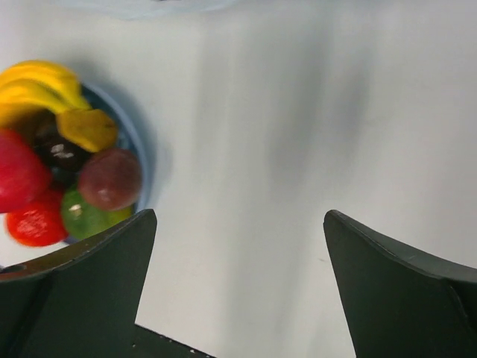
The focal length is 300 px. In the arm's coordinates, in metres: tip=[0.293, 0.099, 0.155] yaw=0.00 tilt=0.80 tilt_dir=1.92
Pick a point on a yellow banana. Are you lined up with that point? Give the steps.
Yellow banana: at (52, 74)
Spot straight below the gripper: (286, 173)
Gap right in the picture ≈ -0.207 m
Gap up in the picture ≈ 0.092 m
Picture right, in the arm's axes = (cos(yaw), sin(yaw)) = (cos(0.00), sin(0.00)) = (1.000, 0.000)
Picture up, in the arm's axes = (-sin(yaw), cos(yaw)) = (0.000, 1.000)
Move = gap right · picture right + gap up · picture up = -0.207 · (1.000, 0.000) + 0.092 · (0.000, 1.000) = (-0.207, 0.092) m
Target = tip + move = (0.293, 0.099) + (-0.207, 0.092) = (0.086, 0.191) m
Distance to move = √((-0.207)² + 0.092²) = 0.227 m
Lined up (within 0.02 m)? 0.227 ≥ 0.02, so no
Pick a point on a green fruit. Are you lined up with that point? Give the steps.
Green fruit: at (85, 220)
Spot straight below the gripper: (286, 173)
Gap right in the picture ≈ -0.185 m
Gap up in the picture ≈ -0.045 m
Picture right, in the arm's axes = (cos(yaw), sin(yaw)) = (cos(0.00), sin(0.00)) = (1.000, 0.000)
Picture up, in the arm's axes = (-sin(yaw), cos(yaw)) = (0.000, 1.000)
Move = gap right · picture right + gap up · picture up = -0.185 · (1.000, 0.000) + (-0.045) · (0.000, 1.000) = (-0.185, -0.045) m
Target = tip + move = (0.293, 0.099) + (-0.185, -0.045) = (0.108, 0.054) m
Distance to move = √((-0.185)² + (-0.045)²) = 0.190 m
Lined up (within 0.02 m)? 0.190 ≥ 0.02, so no
